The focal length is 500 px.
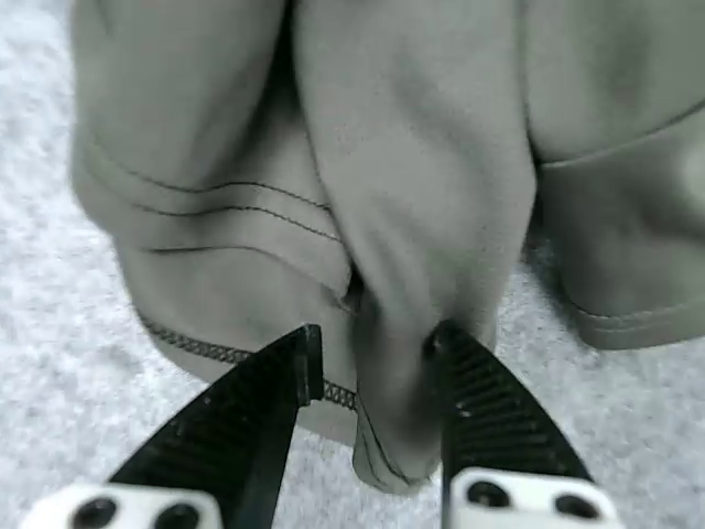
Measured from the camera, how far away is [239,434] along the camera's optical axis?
0.297 ft

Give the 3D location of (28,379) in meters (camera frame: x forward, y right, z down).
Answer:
(0.155, -0.096, 0.037)

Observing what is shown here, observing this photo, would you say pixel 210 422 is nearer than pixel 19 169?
Yes

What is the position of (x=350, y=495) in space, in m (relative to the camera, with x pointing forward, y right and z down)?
(0.164, 0.003, 0.077)

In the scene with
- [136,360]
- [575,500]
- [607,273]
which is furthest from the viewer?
[136,360]

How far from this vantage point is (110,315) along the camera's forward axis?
0.147m

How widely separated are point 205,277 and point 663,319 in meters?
0.114

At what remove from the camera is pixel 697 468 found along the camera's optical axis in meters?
0.167

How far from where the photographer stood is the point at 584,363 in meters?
0.152

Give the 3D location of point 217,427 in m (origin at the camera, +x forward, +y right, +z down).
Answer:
(0.092, -0.022, 0.031)

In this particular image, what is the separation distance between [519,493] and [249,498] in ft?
0.137

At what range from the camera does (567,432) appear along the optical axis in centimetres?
16.1

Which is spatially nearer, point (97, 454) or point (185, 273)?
point (185, 273)

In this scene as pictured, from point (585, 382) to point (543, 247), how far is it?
48 millimetres

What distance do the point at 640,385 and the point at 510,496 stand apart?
10.6 centimetres

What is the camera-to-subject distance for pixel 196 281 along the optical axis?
0.437ft

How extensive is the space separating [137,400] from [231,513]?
0.092 metres

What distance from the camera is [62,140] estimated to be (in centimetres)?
13.1

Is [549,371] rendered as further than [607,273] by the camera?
Yes

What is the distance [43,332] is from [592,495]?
0.484ft

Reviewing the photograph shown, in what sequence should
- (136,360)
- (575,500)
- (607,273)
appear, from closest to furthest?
(575,500)
(607,273)
(136,360)

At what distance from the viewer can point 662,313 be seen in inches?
4.73

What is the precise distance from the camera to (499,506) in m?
0.075
